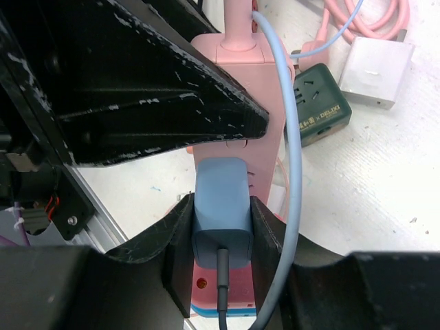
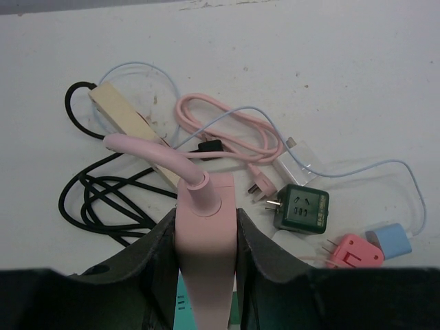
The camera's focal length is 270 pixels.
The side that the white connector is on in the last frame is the right.
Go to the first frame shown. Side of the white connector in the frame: right.
